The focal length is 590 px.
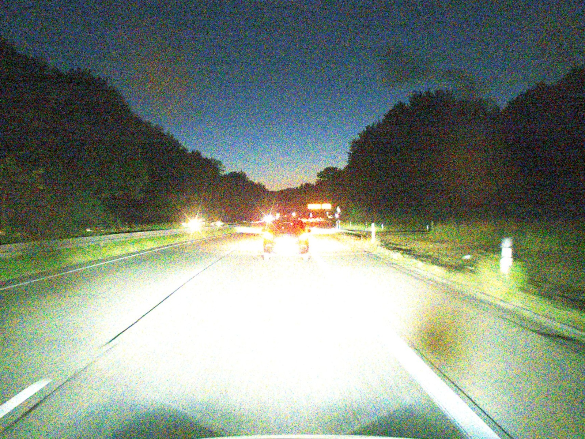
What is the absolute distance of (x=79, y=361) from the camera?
20.9ft

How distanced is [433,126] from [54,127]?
144 ft

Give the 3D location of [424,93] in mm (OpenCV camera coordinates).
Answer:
(17825, -16174, 79827)

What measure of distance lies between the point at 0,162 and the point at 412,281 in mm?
46944

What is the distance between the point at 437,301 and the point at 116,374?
7255mm

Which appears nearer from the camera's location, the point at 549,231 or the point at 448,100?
the point at 549,231

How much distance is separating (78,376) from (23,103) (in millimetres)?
50941

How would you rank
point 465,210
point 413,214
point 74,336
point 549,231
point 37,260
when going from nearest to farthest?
1. point 74,336
2. point 37,260
3. point 549,231
4. point 465,210
5. point 413,214

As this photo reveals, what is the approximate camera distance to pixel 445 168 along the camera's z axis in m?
68.9

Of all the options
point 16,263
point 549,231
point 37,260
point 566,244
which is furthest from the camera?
point 549,231

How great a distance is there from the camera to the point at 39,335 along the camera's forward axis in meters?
7.76

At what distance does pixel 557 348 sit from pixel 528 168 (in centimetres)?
6095

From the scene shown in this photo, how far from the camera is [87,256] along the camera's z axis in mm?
20630

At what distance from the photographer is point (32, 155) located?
5200 centimetres

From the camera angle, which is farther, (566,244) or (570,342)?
(566,244)

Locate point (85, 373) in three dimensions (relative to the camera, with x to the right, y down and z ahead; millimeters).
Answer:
(-2083, 1470, 5900)

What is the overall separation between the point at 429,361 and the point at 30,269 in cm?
1248

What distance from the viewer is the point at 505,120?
7901cm

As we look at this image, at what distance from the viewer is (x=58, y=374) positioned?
5.86m

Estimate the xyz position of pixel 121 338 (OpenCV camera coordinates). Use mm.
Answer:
(-2217, 1470, 7624)

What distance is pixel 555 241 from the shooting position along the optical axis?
23.9 m

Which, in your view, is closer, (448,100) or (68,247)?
(68,247)

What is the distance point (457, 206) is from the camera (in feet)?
228
